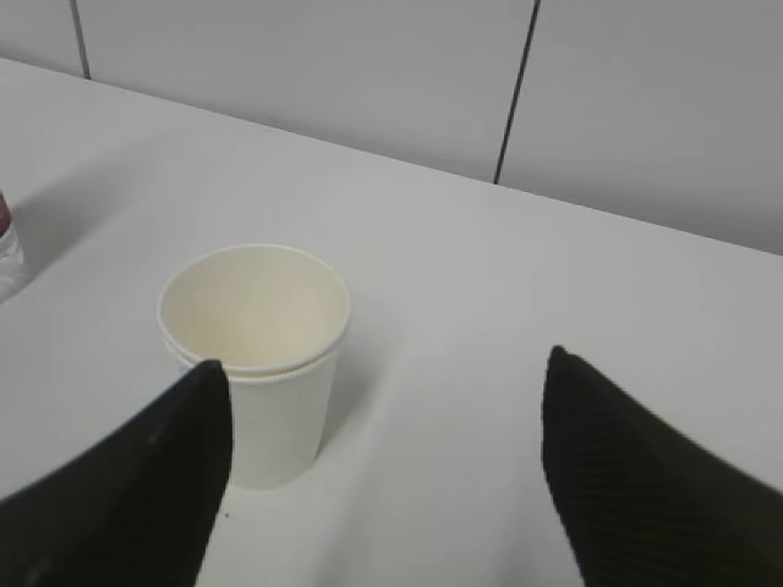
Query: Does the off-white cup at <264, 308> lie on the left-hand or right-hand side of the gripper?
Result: left
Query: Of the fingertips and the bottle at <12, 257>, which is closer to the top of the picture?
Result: the bottle at <12, 257>
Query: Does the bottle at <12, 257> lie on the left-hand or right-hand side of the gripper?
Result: left
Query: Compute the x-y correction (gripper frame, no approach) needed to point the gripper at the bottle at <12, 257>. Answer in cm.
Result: left 20.4, then down 5.9
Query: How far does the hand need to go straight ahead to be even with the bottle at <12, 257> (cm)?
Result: 21.5
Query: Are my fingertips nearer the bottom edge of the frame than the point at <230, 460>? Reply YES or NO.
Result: NO
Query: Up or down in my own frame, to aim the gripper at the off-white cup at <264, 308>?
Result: down
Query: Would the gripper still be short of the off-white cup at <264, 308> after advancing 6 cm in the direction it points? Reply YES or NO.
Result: YES
